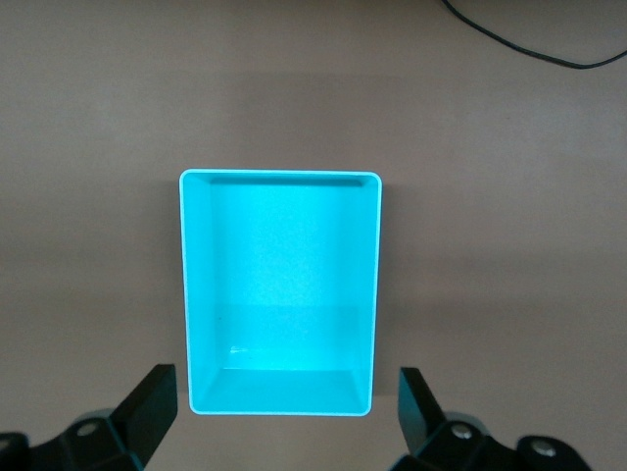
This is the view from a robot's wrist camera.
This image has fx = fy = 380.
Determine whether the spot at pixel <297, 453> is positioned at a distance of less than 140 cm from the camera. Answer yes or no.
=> Yes.
